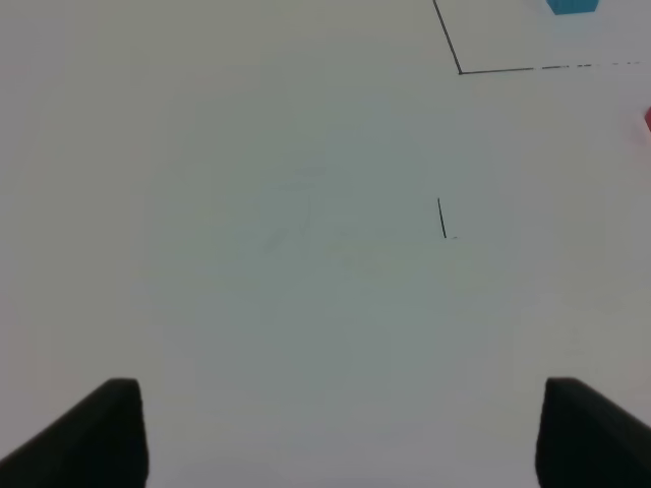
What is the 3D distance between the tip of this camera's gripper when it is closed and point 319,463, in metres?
0.226

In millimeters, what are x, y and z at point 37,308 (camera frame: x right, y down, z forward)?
(-182, 38, 385)

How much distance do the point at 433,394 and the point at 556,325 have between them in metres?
0.095

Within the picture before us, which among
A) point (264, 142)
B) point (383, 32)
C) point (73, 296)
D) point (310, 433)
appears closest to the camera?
point (310, 433)

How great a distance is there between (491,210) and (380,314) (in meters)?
0.122

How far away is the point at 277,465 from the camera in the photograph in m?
0.332

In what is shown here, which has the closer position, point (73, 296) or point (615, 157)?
point (73, 296)

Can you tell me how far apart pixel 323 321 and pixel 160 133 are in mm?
213

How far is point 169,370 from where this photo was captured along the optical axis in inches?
14.28

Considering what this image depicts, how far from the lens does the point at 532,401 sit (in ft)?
1.176

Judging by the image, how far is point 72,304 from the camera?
38.8 centimetres

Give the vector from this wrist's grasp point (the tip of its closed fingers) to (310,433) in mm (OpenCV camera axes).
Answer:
(-15, 73, 219)

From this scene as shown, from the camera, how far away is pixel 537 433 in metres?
0.346

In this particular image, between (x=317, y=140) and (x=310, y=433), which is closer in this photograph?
(x=310, y=433)

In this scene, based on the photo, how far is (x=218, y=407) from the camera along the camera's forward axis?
1.149 feet

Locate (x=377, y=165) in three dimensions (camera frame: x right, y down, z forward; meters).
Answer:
(0.036, -0.063, 0.471)

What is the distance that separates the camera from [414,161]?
475 millimetres

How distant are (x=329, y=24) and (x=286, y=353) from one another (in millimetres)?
343

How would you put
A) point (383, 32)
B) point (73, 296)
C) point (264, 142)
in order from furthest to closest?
point (383, 32), point (264, 142), point (73, 296)

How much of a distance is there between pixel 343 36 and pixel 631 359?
0.368 metres

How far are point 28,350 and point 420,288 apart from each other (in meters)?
0.242

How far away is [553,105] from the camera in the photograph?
20.48 inches

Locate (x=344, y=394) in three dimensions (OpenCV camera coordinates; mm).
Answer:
(8, 85, 357)

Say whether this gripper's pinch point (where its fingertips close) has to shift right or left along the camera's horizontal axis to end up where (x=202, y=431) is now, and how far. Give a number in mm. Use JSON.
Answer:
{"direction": "left", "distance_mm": 74}

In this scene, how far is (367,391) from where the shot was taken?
35.8 cm

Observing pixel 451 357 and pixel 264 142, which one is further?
pixel 264 142

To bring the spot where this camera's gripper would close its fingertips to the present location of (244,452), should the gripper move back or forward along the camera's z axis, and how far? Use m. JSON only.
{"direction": "forward", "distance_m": 0.211}
